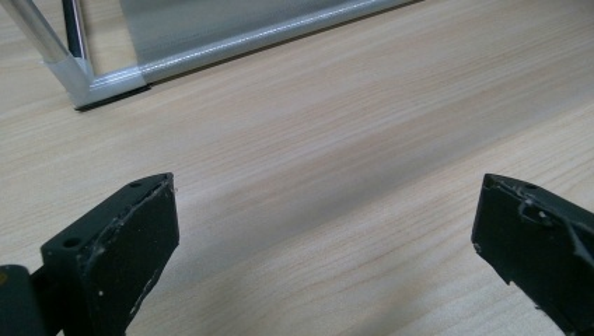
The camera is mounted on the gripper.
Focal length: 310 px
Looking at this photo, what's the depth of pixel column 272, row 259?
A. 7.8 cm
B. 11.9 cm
B
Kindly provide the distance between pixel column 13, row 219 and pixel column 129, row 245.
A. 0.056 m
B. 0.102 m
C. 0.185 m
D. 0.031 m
B
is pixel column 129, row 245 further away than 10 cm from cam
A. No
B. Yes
A
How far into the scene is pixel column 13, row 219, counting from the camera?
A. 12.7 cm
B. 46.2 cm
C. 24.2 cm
A
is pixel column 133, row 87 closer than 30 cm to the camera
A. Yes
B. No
A
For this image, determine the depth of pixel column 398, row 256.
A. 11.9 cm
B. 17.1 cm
A
